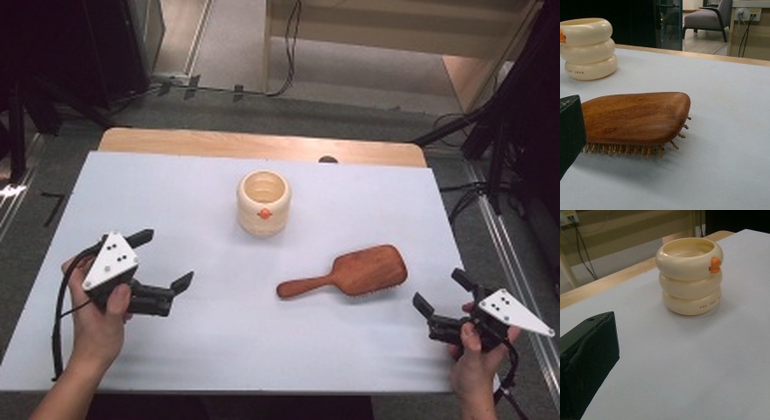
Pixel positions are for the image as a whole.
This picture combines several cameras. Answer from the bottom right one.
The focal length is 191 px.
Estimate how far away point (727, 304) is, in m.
0.34
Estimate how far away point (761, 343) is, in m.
0.26
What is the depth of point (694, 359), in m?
0.25
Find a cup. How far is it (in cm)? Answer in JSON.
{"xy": [690, 276], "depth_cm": 26.5}
